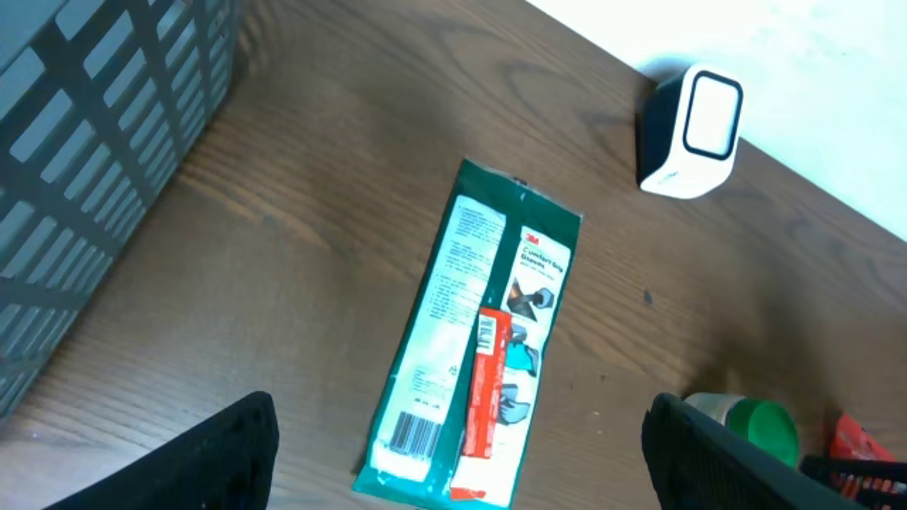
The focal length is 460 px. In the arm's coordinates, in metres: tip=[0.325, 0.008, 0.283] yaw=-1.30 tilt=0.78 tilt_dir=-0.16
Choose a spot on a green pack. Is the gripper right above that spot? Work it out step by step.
Green pack: pixel (505, 241)
Spot straight below the gripper: (310, 378)
Offset right in the picture: about 0.163 m
Offset up in the picture: about 0.126 m
Picture right, in the arm's axes = (cos(yaw), sin(yaw)) = (cos(-1.30), sin(-1.30)) = (0.267, -0.964)
Picture up, in the arm's axes = (-sin(yaw), cos(yaw)) = (0.964, 0.267)
Move = offset right * picture right + offset up * picture up = 0.163 * (0.267, -0.964) + 0.126 * (0.964, 0.267) = (0.165, -0.123) m
Target = tip + move = (0.325, 0.008) + (0.165, -0.123) = (0.490, -0.115) m
Distance to move = sqrt(0.165^2 + (-0.123)^2) = 0.206 m
Lined up (within 0.02 m)? 0.206 >= 0.02, so no
